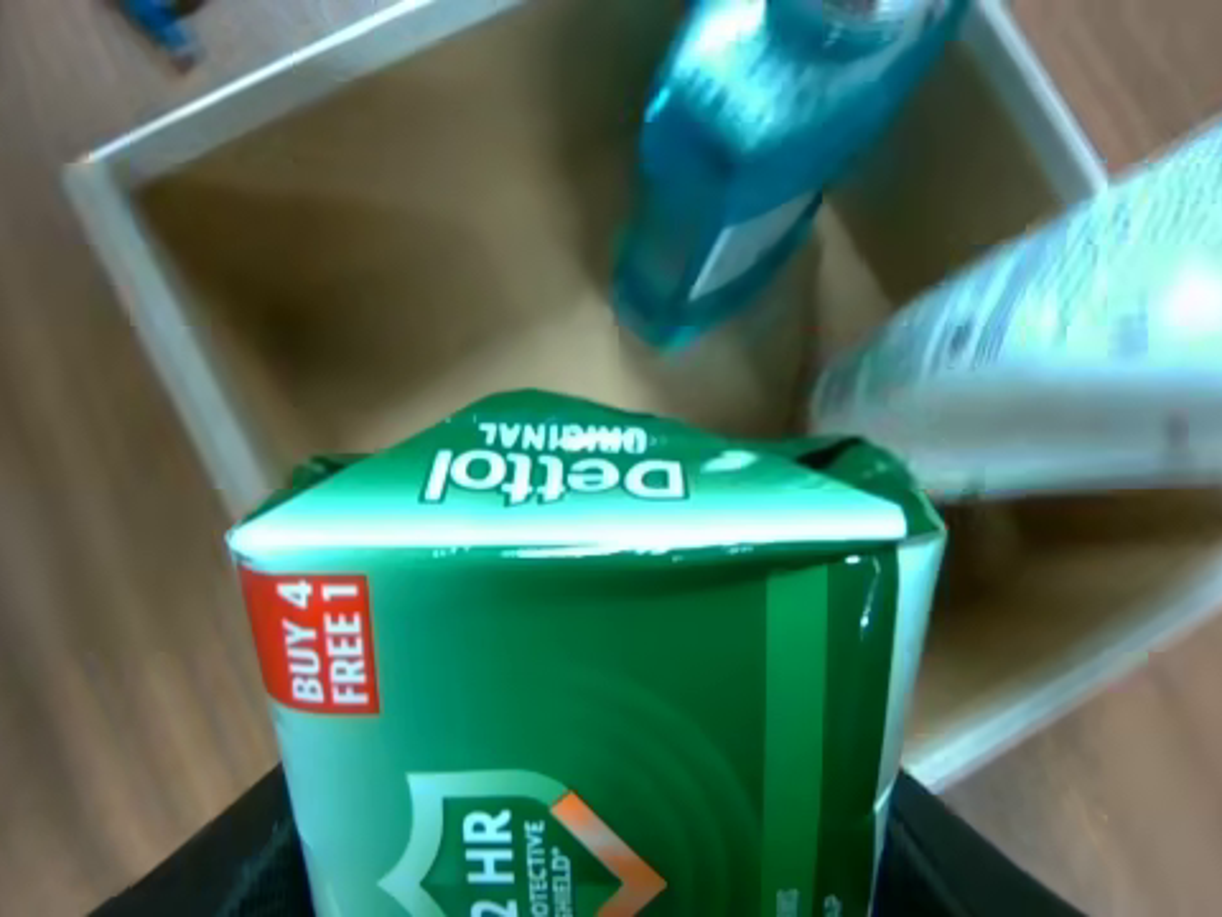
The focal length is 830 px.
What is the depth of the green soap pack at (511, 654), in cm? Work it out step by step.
Real size ≈ 4.8 cm
Edges: (258, 654), (917, 654)
Size in pixels = 917 - 258 = 659 px
Depth = focal length × real size / size in pixels = 830 × 4.8 / 659 = 6.0 cm
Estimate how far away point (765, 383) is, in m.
0.271
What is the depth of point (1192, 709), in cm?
27.0
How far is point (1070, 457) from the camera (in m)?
0.134
